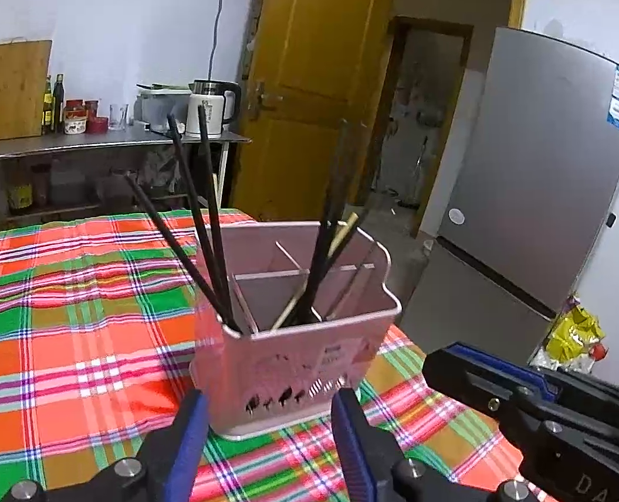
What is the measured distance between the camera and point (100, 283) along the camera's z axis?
1.236 ft

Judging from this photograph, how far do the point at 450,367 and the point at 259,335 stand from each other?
0.382 feet

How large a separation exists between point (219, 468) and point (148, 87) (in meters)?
1.52

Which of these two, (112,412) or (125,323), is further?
(125,323)

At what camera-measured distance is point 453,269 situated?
1130 millimetres

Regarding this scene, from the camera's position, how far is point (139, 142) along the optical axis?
3.781ft

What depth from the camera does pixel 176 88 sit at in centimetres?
138.2

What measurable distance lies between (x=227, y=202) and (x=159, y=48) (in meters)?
0.85

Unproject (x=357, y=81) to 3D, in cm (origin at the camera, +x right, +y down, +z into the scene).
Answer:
(28.1, -94.5, 184.2)

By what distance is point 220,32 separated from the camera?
1.57 meters

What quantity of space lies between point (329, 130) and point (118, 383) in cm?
179.9

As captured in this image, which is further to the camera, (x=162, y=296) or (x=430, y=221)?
(x=430, y=221)

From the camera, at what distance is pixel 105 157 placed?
4.546 ft

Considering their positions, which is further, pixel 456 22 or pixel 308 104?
pixel 456 22

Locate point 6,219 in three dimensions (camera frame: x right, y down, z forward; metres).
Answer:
(-1.247, -0.189, 1.117)

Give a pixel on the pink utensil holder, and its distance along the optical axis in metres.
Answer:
[297,337], 0.227 metres

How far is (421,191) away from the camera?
391.0 cm

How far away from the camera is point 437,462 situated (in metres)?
0.26
